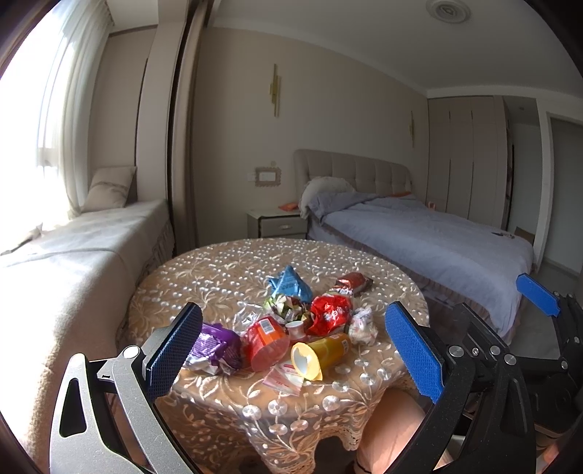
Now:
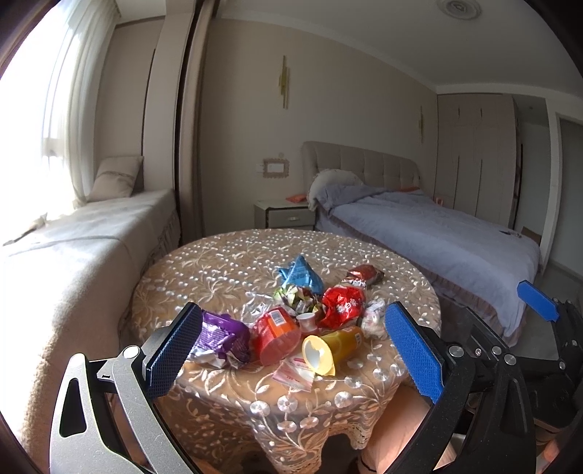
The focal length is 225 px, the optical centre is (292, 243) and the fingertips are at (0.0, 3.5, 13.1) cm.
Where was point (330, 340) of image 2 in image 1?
[317, 347]
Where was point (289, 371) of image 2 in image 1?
[279, 376]
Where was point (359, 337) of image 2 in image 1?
[345, 343]
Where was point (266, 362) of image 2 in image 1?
[257, 368]
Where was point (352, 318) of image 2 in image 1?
[339, 325]
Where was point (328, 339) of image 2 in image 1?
[316, 346]
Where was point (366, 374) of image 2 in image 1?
[353, 378]
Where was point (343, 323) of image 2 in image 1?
[331, 330]
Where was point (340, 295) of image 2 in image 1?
[327, 303]
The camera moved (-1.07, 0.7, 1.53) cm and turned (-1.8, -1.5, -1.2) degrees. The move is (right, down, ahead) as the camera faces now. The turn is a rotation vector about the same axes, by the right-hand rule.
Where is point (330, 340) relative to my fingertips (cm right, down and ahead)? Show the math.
In image 1: (317, 347)
Lens distortion: small
Corrected for the turn = (317, 347) rotated by (1.8, 1.5, 1.2) degrees = (321, 339)
Disparity in x = 321 - 330 = -9 px, too small to triangulate
Depth by eye ≈ 26.9 cm
Right of the camera ≈ 5.0 cm
Down from the camera ≈ 12.5 cm
From the fingertips = (right, down, depth) - fingertips = (5.0, 12.5, 26.9) - (0.0, 3.5, 13.1) = (5.0, 9.0, 13.8) cm
Would the fingertips close on that exact spot? no
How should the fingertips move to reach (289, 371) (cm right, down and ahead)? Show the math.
In image 1: (279, 376)
Lens distortion: too large to triangulate
Depth by eye ≈ 25.6 cm
Right of the camera ≈ -0.3 cm
Down from the camera ≈ 16.4 cm
From the fingertips = (right, down, depth) - fingertips = (-0.3, 16.4, 25.6) - (0.0, 3.5, 13.1) = (-0.3, 12.9, 12.5) cm
Would the fingertips close on that exact spot? no
